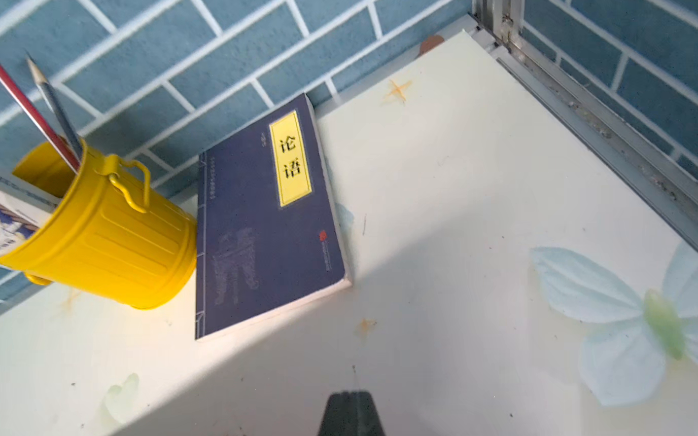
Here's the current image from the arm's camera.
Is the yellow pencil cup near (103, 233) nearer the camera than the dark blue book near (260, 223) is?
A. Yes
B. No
A
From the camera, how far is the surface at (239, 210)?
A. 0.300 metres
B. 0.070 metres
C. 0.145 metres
A
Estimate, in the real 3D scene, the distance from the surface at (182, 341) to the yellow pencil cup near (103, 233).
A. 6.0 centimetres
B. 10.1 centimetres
B
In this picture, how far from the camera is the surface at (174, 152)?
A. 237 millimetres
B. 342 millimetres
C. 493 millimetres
B
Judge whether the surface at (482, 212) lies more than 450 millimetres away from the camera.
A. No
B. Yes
A
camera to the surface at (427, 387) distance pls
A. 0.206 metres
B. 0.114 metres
A
